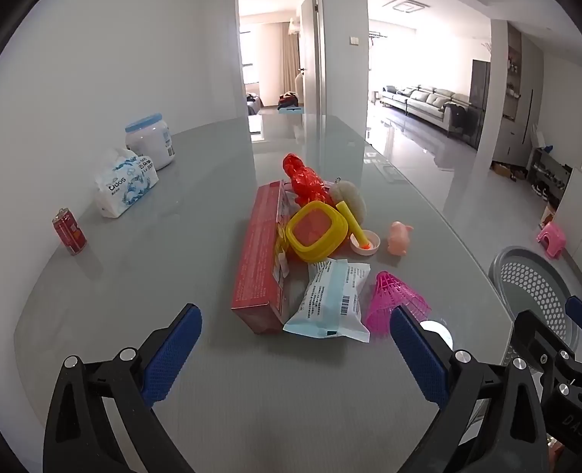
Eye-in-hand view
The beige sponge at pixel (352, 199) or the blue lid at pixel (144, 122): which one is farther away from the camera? The blue lid, by depth.
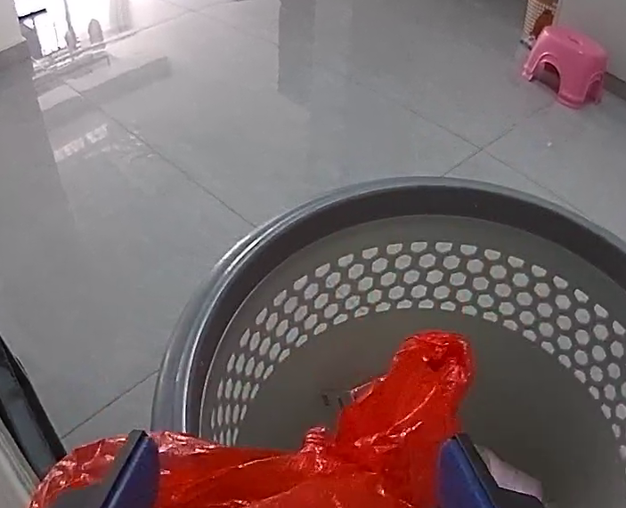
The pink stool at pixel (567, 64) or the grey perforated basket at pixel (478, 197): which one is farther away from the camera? The pink stool, by depth.
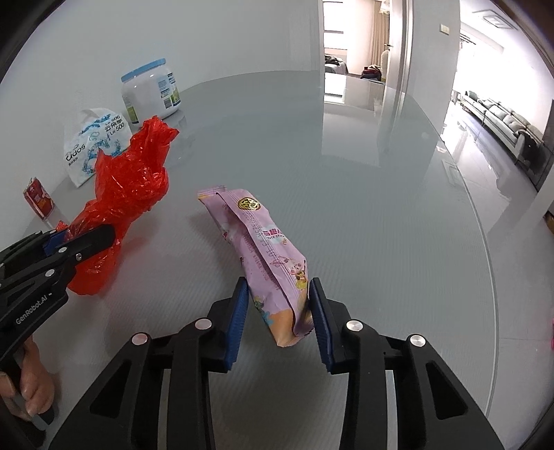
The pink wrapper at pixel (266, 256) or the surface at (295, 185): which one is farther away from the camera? The surface at (295, 185), by depth.
